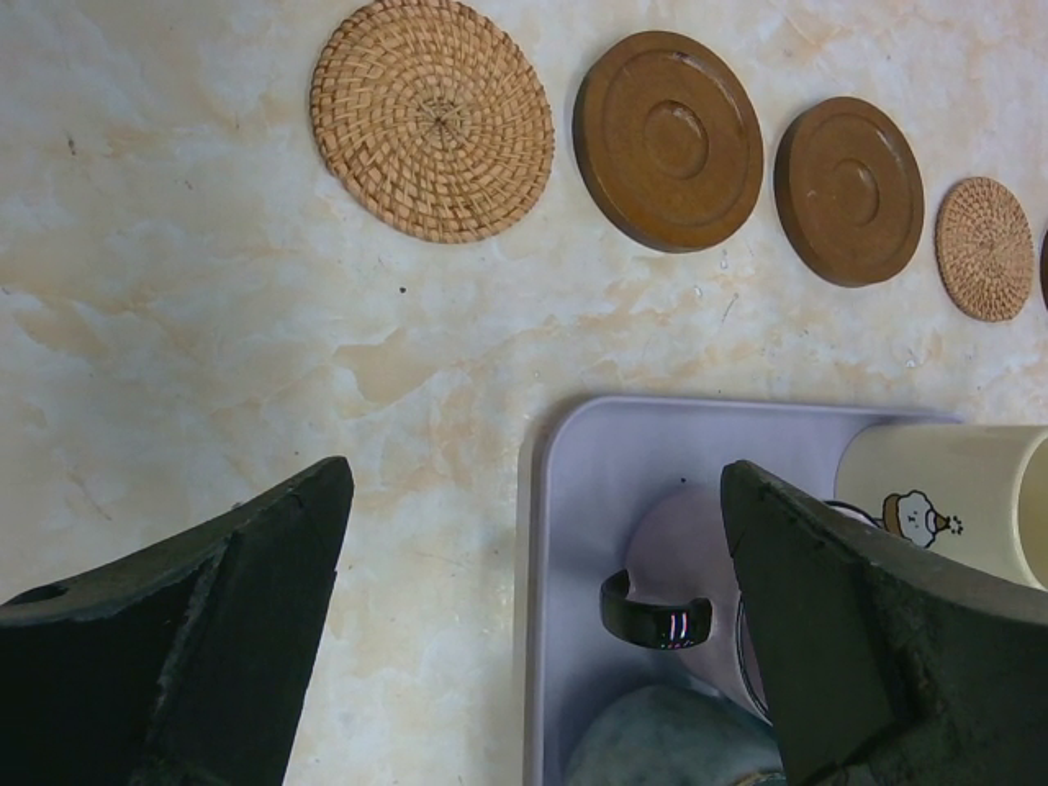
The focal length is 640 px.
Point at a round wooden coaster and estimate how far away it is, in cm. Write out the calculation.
Location: (667, 131)
Edges: (617, 42), (717, 241)
Size in the image = √((717 - 617)² + (241 - 42)²) = 223 px
Actual size ≈ 10.7 cm
Distance = focal length × actual size / size in the image = 640 × 10.7 / 223 = 30.7 cm
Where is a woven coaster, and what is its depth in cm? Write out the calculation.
Location: (428, 102)
Edges: (313, 121), (551, 121)
Size in the image = 551 - 313 = 238 px
Actual size ≈ 10.5 cm
Distance = focal length × actual size / size in the image = 640 × 10.5 / 238 = 28.2 cm
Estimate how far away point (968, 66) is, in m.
0.429
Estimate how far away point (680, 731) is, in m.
0.244
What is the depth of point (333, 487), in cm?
13.9
